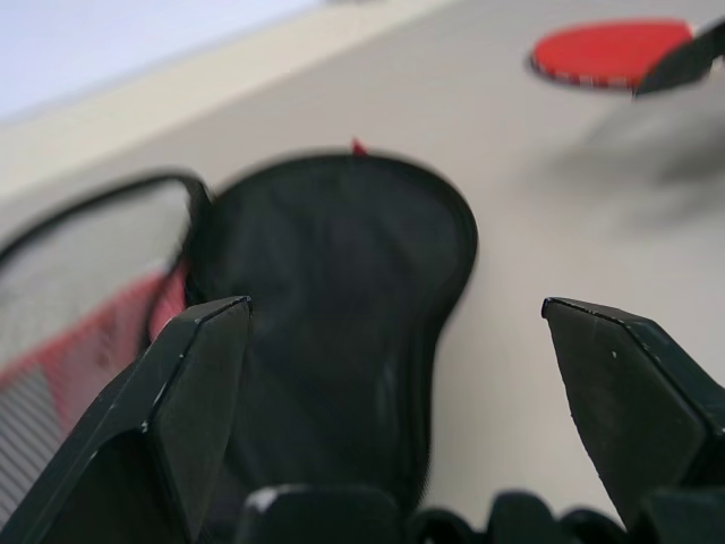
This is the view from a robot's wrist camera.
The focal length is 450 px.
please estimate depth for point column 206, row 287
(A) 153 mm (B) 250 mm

(B)

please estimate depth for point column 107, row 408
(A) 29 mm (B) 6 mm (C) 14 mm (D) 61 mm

(D)

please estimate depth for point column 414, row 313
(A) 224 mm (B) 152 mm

(A)

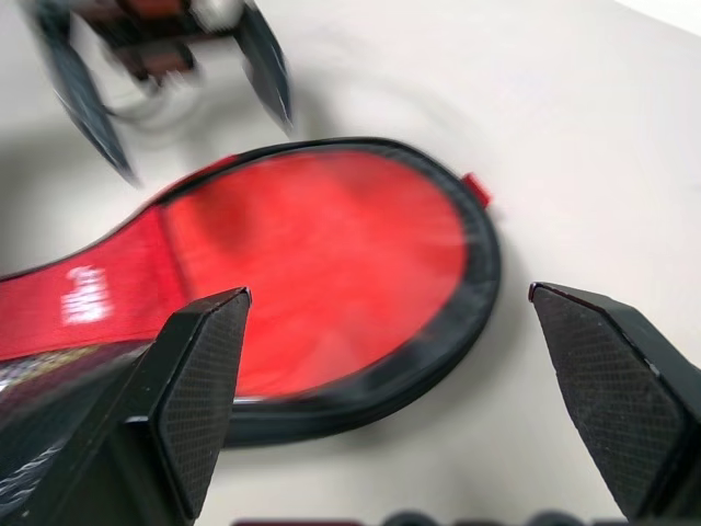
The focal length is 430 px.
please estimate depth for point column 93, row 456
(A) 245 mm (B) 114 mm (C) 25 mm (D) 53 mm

(D)

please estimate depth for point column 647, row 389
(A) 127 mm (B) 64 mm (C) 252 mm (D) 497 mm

(B)

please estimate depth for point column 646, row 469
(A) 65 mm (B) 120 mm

(A)

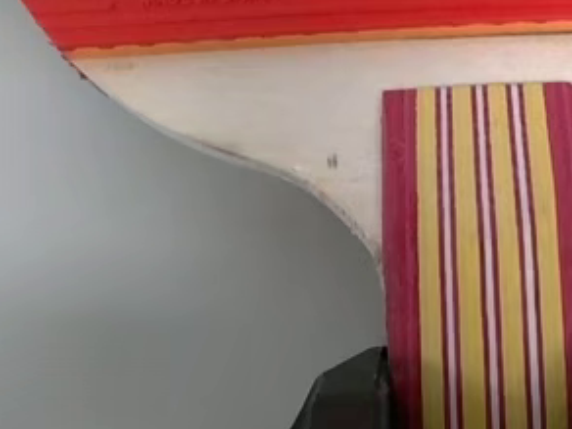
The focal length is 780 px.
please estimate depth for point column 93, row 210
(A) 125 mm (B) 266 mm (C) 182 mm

(A)

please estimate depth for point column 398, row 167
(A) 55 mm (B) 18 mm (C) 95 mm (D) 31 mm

(C)

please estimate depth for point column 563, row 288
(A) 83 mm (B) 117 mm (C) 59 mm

(A)

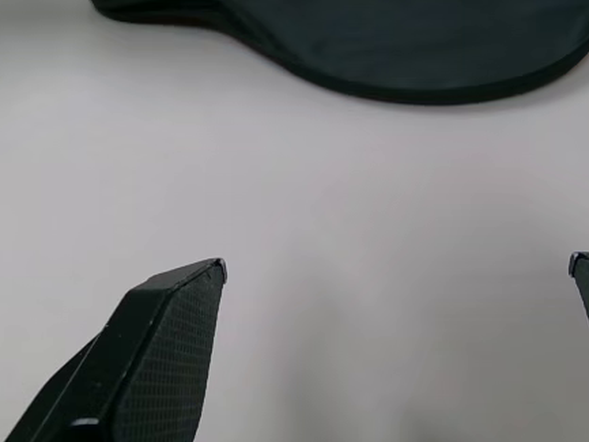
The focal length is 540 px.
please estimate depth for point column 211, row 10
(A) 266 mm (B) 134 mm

(A)

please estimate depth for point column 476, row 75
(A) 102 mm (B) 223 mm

(B)

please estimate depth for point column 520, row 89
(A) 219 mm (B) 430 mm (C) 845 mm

(A)

